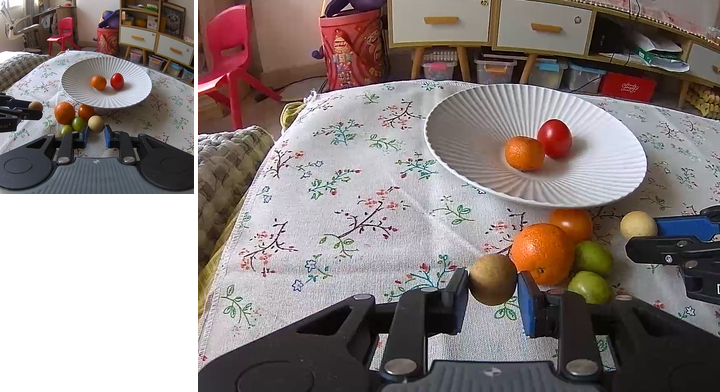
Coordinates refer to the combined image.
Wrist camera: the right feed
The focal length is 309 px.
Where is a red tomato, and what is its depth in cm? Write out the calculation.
Pixel: (555, 138)
Edges: (546, 121), (565, 156)
Span in the image = √((565 − 546)² + (156 − 121)²) = 40 px
Real span ≈ 4.0 cm
Distance from the camera = focal length × real span / span in the image = 309 × 4.0 / 40 = 30.9 cm
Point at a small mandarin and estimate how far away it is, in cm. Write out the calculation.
Pixel: (524, 152)
Edges: (504, 150), (544, 157)
Span in the image = √((544 − 504)² + (157 − 150)²) = 41 px
Real span ≈ 3.6 cm
Distance from the camera = focal length × real span / span in the image = 309 × 3.6 / 41 = 27.1 cm
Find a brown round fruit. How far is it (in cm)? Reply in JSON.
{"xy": [493, 285], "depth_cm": 14.2}
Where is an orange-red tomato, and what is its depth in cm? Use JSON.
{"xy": [572, 224], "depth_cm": 21.6}
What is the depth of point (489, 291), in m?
0.142
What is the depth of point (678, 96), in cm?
134.5
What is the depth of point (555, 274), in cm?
19.0
